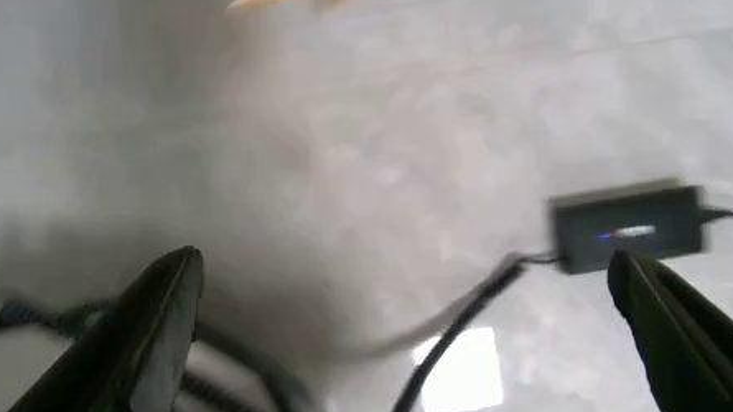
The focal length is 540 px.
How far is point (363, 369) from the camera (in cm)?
77.6
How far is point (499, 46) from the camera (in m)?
0.745
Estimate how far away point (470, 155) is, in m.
0.756
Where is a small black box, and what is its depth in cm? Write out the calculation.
Pixel: (641, 220)
Opposite edges: (556, 237), (701, 214)
Size in pixels = sqrt((701 - 556)**2 + (237 - 214)**2) = 147 px
True size ~ 20.0 cm
Depth = focal length * true size / size in pixels = 540 * 20.0 / 147 = 73.5 cm
